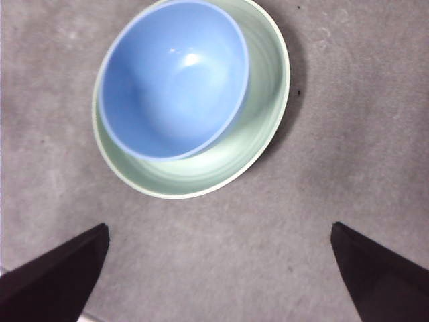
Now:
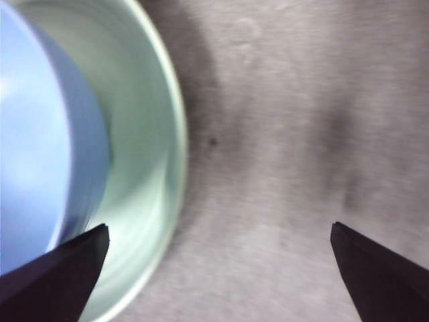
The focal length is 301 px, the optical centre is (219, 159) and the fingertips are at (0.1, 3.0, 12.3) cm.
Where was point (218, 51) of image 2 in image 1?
[306, 44]
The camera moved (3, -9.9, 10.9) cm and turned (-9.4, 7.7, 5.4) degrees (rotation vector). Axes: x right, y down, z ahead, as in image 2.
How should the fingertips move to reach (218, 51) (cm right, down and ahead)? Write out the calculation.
Match in image 1: (306, 44)
Lens distortion: small
With the camera's turn undone = (306, 44) rotated by (9.4, -7.7, -5.4) degrees = (255, -19)
Disparity in y = -19 - 51 = -70 px
Pixels from centre = -19 - 159 = -178 px
Depth = (focal length * move down - pixels from centre * move ahead) / disparity = (301 * (-9.9) - (-178) * 10.9) / (-70) = (-2979.9 - (-1940.2)) / (-70) = -1039.7 / (-70) = 14.9 cm
Right of the camera = (x - centre x) * depth / focal length = (218 - 219) * 14.9 / 301 = 0.0 cm
Down from the camera = (y - centre y) * depth / focal length = (51 - 159) * 14.9 / 301 = -5.3 cm
Offset = (right, down, depth) - fingertips = (0.0, -5.3, 14.9) - (0.1, 3.0, 12.3) = (-0.1, -8.3, 2.6) cm
Between the fingers? no
